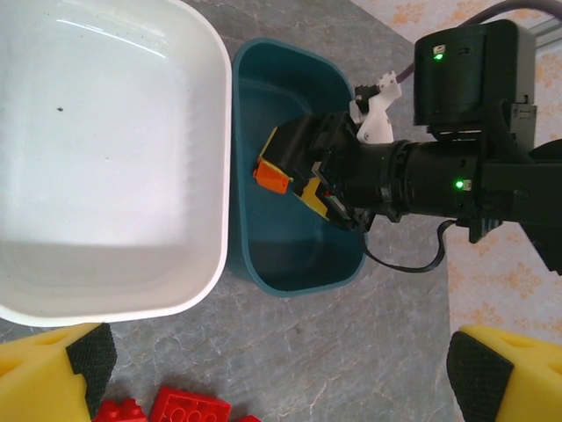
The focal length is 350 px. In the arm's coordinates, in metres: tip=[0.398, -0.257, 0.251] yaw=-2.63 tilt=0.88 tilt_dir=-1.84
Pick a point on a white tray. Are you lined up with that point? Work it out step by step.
White tray: pixel (116, 85)
Spot straight below the gripper: (94, 287)
Gap right in the picture ≈ 0.009 m
Gap up in the picture ≈ 0.171 m
Picture right, in the arm's axes = (cos(yaw), sin(yaw)) = (cos(-2.63), sin(-2.63)) = (-0.872, -0.490)
Picture up, in the arm's axes = (-sin(yaw), cos(yaw)) = (0.490, -0.872)
Move = gap right · picture right + gap up · picture up = 0.009 · (-0.872, -0.490) + 0.171 · (0.490, -0.872) = (0.076, -0.154) m
Goal = tip + move = (0.398, -0.257) + (0.076, -0.154) = (0.474, -0.411) m
Length of the move = √(0.076² + (-0.154)²) = 0.172 m
Lined up (within 0.02 m)? 0.172 ≥ 0.02, so no
